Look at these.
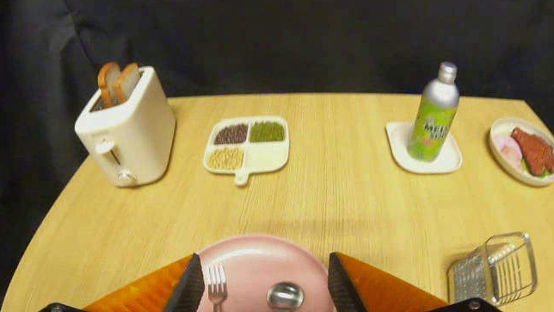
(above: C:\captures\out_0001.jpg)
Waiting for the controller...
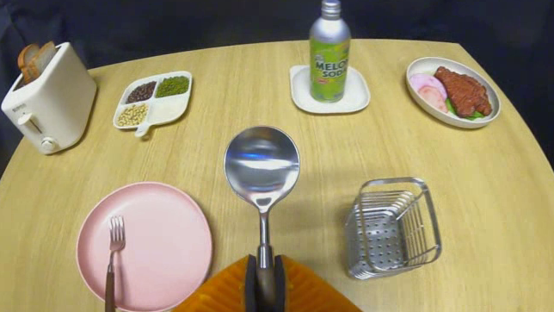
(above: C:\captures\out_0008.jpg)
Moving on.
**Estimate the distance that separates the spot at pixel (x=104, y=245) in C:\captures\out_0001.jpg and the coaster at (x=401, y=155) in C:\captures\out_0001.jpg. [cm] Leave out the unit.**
54.4

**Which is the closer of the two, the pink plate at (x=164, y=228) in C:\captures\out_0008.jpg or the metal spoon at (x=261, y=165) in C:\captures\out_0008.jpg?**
metal spoon

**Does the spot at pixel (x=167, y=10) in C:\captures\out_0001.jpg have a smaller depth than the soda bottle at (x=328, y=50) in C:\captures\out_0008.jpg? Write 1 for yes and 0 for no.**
0

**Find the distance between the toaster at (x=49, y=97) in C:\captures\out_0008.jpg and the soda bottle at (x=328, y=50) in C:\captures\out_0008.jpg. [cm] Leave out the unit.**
47.4

